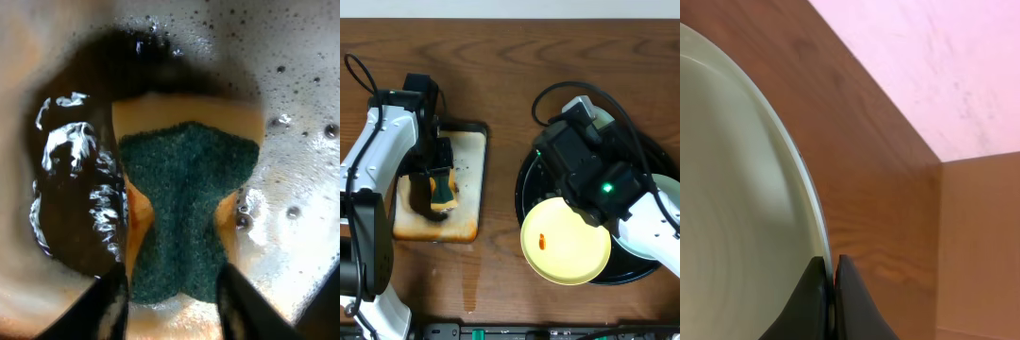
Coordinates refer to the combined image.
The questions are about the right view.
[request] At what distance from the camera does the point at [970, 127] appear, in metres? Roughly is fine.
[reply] roughly 0.72 metres
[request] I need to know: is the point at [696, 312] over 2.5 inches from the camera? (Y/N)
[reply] Y
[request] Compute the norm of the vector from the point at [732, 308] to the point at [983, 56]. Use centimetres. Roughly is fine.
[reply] roughly 56 centimetres
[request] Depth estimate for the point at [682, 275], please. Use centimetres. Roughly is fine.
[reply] roughly 11 centimetres
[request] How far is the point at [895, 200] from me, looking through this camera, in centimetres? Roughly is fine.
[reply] roughly 63 centimetres
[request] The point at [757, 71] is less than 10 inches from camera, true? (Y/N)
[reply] N
